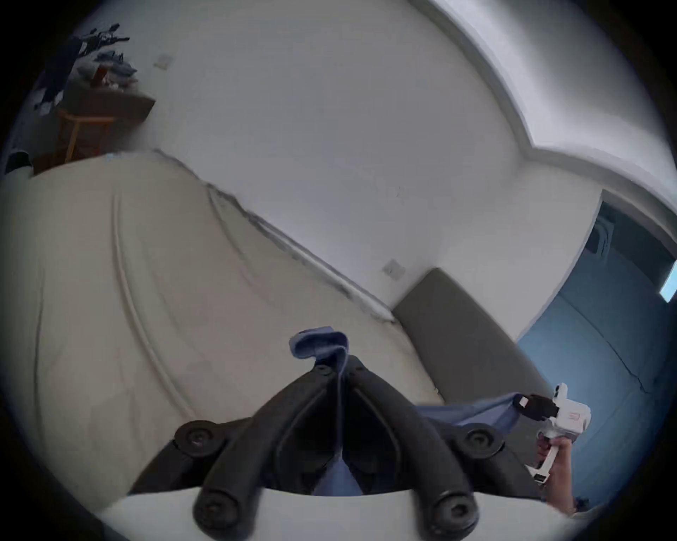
In camera coordinates, pixel (496, 361) has a depth of 0.736 meters.
From where the picture was taken, pixel (268, 128) is about 0.848 meters away.
Between pixel (268, 128) and pixel (494, 179), the distance is 1.594 meters.
From the viewpoint of this photo, pixel (494, 179) is 1.126 meters away.
Pixel (189, 370) is at a depth of 0.273 meters.
